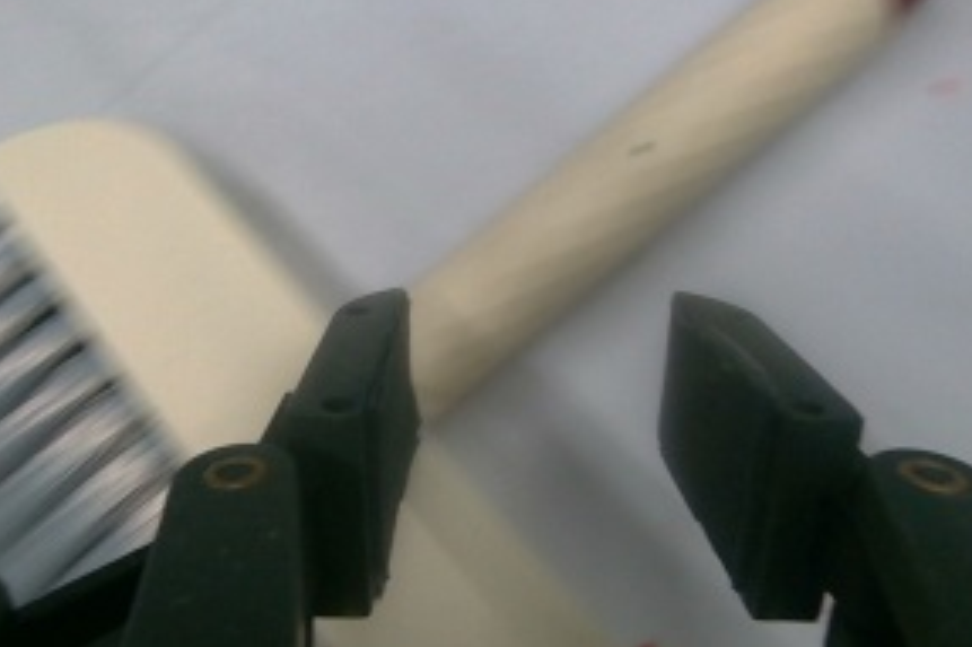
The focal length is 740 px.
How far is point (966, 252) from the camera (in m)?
0.141
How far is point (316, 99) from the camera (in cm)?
15.9
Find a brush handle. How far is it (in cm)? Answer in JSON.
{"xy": [658, 160], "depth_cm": 14.5}
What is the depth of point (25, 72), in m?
0.165
